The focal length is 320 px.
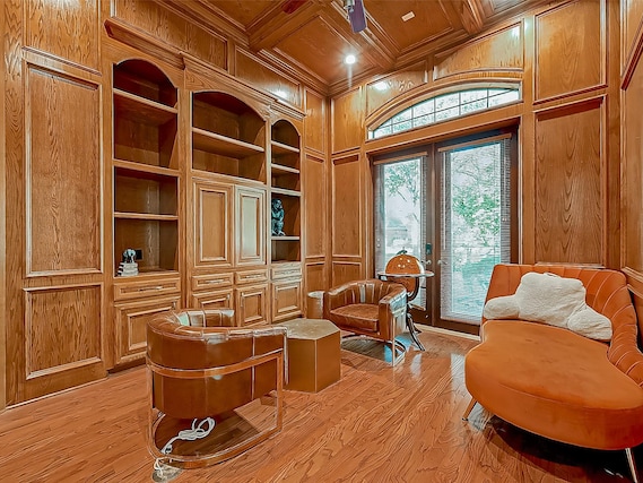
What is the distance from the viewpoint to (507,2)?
133 inches

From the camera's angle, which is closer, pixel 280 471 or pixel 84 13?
pixel 280 471

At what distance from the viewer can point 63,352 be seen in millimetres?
2542

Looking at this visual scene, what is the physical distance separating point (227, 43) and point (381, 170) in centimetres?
260

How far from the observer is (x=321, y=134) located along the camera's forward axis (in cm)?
513

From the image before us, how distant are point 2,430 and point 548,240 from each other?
469cm

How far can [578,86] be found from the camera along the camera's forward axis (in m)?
3.09

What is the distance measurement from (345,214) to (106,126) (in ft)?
10.7

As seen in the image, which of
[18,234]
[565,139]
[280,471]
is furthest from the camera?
[565,139]

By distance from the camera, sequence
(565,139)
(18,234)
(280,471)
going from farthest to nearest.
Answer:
(565,139) > (18,234) > (280,471)

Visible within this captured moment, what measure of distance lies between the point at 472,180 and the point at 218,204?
3.06 meters

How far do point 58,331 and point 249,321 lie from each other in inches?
75.5

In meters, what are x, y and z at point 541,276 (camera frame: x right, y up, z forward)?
(1.91, -0.30, 2.78)

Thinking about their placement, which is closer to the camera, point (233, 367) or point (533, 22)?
point (233, 367)

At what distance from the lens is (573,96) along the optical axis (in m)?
3.10

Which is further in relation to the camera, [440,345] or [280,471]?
[440,345]

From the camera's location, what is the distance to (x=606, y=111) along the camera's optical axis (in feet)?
9.67

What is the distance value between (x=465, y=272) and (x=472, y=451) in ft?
8.10

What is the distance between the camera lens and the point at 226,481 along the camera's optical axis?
5.24 feet

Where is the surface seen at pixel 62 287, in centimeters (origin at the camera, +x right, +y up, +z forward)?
(-209, -37, 253)

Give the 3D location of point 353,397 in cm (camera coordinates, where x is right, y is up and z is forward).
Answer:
(24, -121, 246)

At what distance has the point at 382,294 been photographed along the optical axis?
3.64 meters

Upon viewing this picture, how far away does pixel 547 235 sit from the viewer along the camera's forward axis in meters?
3.25
